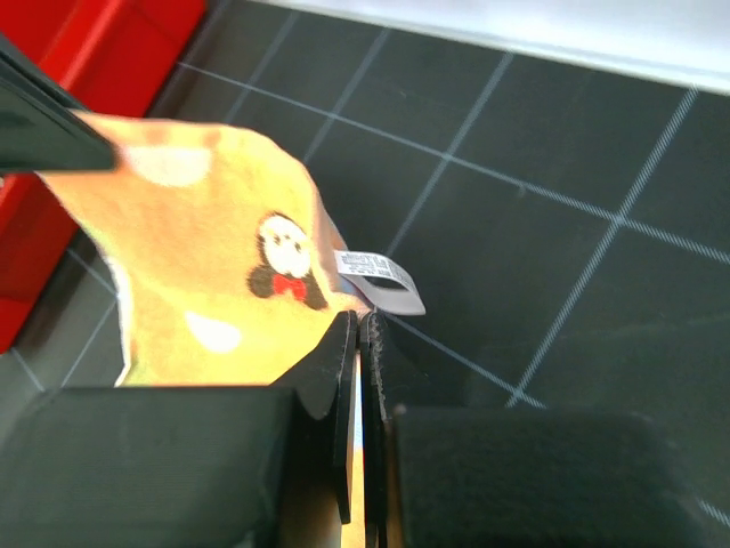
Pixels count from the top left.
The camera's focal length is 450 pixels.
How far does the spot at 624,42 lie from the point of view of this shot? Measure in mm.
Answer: ~260 mm
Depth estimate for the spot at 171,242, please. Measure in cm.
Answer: ~24.5 cm
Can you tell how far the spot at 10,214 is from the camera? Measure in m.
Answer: ~0.376 m
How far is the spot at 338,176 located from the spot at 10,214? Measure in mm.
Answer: ~287 mm
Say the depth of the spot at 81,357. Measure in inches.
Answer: ~15.0 in
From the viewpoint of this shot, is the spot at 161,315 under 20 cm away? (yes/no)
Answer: No
